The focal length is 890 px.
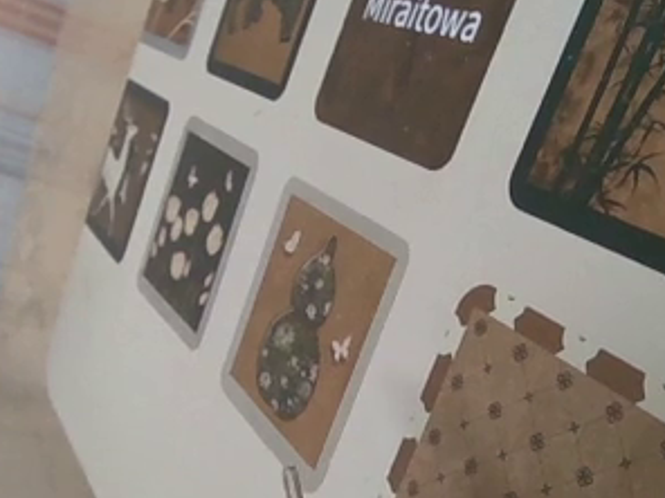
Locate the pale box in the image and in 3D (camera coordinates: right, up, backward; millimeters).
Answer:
(457, 236), at (15, 1, -110)

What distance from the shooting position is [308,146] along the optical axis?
5.76 inches

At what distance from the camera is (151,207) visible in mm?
199

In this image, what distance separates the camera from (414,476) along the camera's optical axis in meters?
0.11

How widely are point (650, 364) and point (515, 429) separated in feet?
0.06

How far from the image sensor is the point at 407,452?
0.355 ft

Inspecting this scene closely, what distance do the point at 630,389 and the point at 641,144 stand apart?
0.082 feet

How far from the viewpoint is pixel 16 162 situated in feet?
2.34

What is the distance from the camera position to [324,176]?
0.14 meters

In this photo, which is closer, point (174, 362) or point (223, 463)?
point (223, 463)

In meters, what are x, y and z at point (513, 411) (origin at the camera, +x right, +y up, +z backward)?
(0.020, -0.018, -0.095)

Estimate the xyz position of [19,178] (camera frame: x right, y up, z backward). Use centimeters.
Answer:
(-24.9, 5.4, -71.5)

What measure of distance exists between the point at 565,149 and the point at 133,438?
0.12m

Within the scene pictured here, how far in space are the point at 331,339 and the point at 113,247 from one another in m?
0.10

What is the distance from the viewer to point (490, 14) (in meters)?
0.12

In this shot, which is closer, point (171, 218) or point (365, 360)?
point (365, 360)

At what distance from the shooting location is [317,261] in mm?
136

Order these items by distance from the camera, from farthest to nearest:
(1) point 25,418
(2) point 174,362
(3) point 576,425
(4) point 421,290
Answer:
1. (1) point 25,418
2. (2) point 174,362
3. (4) point 421,290
4. (3) point 576,425
